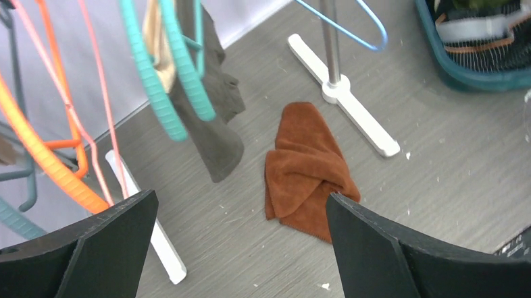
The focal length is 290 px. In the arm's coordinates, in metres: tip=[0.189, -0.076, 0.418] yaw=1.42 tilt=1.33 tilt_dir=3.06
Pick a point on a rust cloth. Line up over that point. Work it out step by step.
Rust cloth: pixel (307, 173)
Going straight down, the gripper lands at: (310, 272)
Error right in the image ≈ 0.015 m
Error up in the image ≈ 0.160 m
Image right, in the arm's axes = (cos(yaw), sin(yaw)) = (cos(1.42), sin(1.42)) = (0.150, 0.989)
Image up, in the arm's axes = (-sin(yaw), cos(yaw)) = (-0.989, 0.150)
Move = error right × image right + error up × image up = 0.015 × (0.150, 0.989) + 0.160 × (-0.989, 0.150) = (-0.156, 0.039) m
New position = tip + move = (0.189, -0.076) + (-0.156, 0.039) = (0.033, -0.037) m
Length of the move = √((-0.156)² + 0.039²) = 0.161 m
Lined up to begin with (within 0.02 m)? 0.161 ≥ 0.02, so no
